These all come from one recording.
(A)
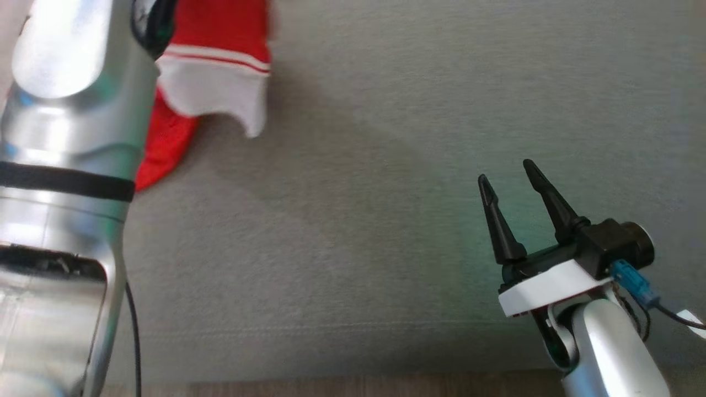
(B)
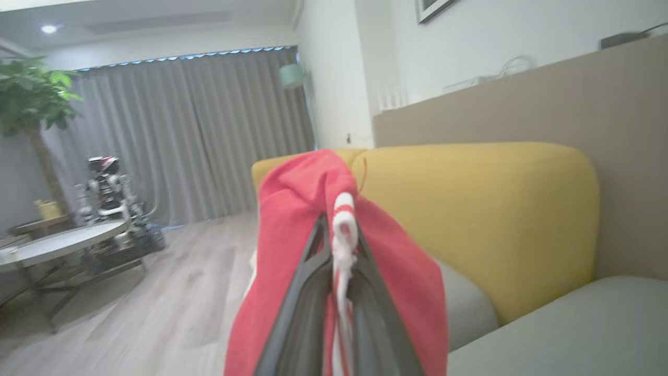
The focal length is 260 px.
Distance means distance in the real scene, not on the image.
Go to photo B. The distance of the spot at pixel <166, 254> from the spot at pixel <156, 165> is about 1.43 meters.
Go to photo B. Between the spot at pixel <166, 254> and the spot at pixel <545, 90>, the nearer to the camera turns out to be the spot at pixel <545, 90>.
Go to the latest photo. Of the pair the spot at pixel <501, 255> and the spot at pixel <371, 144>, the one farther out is the spot at pixel <371, 144>.
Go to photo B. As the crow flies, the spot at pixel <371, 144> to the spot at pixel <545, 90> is 1.24 meters.
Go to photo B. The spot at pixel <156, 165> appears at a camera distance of 3.20 meters.
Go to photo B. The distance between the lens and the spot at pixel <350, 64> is 1.97 meters.
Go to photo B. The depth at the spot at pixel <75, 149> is 2.92 meters.
